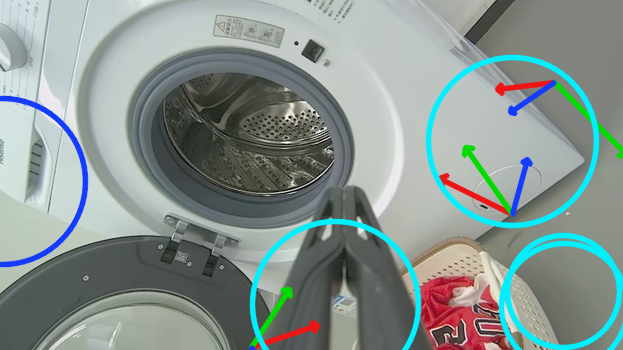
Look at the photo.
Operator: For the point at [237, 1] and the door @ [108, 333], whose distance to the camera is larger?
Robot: The door @ [108, 333].
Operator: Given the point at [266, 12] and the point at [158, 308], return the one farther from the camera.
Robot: The point at [158, 308].
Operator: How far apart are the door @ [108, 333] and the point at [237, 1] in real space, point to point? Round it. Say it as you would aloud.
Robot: Fifty-one centimetres.
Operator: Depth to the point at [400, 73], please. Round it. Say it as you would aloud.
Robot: Forty-two centimetres.
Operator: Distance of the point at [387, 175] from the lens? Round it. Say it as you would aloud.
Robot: Fifty-five centimetres.
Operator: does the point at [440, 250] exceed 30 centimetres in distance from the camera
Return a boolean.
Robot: True
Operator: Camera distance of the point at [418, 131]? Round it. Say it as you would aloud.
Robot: Forty-eight centimetres.
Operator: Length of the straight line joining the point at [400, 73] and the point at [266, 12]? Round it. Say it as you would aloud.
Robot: Eighteen centimetres.
